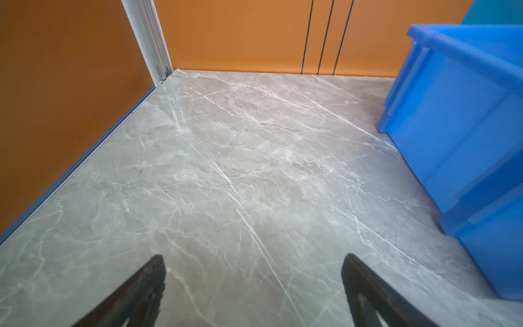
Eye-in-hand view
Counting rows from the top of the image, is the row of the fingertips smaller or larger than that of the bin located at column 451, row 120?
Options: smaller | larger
larger
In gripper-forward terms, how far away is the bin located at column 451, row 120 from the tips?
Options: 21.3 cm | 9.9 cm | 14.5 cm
9.9 cm
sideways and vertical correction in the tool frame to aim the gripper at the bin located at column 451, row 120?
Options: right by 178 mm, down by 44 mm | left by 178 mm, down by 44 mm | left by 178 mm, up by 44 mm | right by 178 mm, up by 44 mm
right by 178 mm, up by 44 mm
